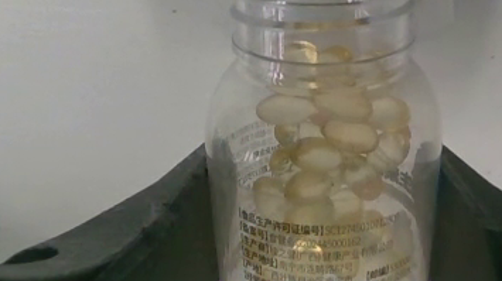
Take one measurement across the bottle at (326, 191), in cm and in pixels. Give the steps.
True size ≈ 4.8 cm
Edge pixels: (212, 191), (436, 191)
Size in pixels = 436 − 212 = 224 px
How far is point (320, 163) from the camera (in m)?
0.106
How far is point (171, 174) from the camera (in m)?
0.113
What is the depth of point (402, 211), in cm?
11.2
